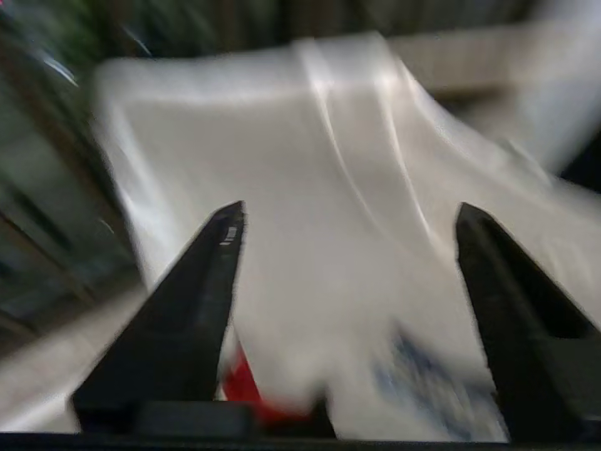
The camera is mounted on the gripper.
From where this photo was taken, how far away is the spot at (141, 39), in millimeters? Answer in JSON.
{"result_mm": 562}
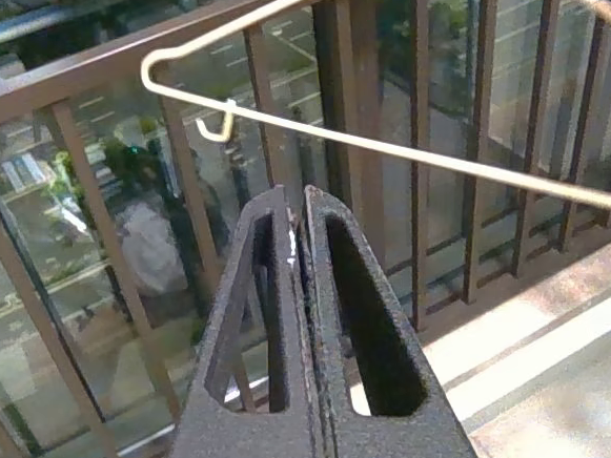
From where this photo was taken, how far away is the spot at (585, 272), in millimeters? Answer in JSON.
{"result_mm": 1552}
